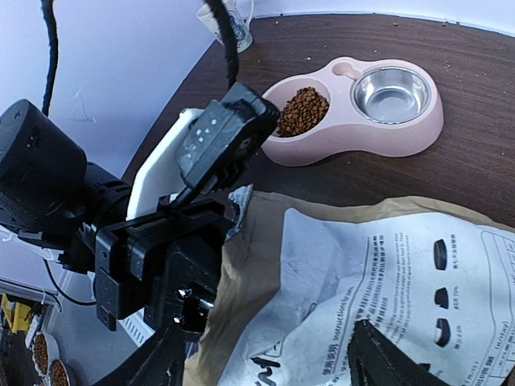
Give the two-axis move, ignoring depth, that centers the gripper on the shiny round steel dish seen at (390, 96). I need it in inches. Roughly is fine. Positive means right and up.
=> +8, +3
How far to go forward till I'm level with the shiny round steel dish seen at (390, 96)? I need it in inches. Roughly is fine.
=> 14
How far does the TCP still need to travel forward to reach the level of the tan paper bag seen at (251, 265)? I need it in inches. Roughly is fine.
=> 2
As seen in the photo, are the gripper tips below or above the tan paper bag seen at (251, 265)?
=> below
